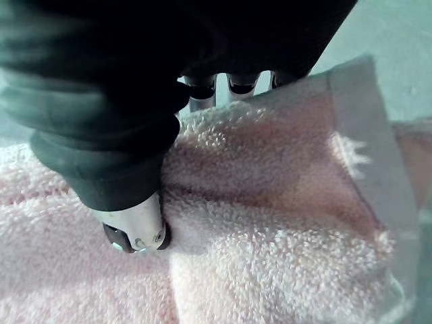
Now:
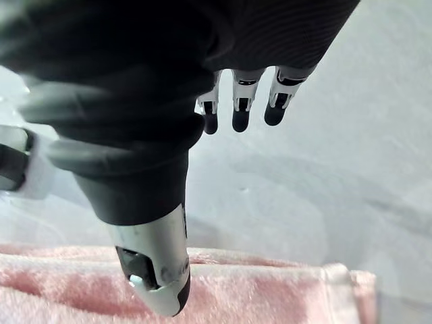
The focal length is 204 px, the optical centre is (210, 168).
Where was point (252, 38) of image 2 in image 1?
on the gripper
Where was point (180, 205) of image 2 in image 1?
on the gripper
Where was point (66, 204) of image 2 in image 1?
out of view
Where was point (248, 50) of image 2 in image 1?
on the gripper
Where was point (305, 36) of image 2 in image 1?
on the gripper
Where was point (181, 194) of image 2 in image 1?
on the gripper
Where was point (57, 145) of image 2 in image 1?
on the gripper
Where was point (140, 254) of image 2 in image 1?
on the gripper
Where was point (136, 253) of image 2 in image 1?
on the gripper
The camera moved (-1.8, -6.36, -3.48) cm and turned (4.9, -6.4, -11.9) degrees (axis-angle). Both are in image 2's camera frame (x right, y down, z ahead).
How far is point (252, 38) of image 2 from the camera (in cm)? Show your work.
In image 1: it moves with the camera, so can't triangulate
Depth by eye ~ 5.9 cm
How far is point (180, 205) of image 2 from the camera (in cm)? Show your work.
In image 1: it moves with the camera, so can't triangulate
Depth by eye ~ 6.5 cm
